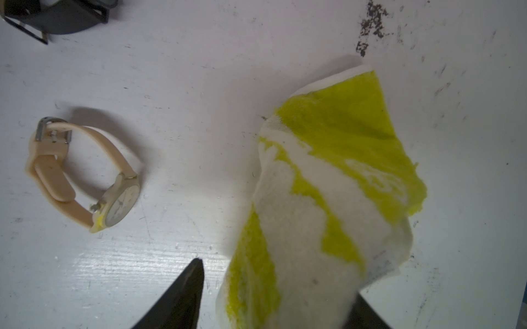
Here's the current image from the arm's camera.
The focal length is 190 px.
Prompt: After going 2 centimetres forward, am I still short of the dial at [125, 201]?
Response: Yes.

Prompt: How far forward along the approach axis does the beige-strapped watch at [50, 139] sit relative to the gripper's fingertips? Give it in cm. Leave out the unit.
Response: 4.9

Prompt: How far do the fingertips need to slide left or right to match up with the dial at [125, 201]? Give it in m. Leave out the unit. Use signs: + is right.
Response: -0.094

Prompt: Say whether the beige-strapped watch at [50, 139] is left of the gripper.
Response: Yes.

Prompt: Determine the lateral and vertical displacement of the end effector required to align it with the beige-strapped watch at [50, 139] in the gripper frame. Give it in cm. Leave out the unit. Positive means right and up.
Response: (-13.8, 4.7)

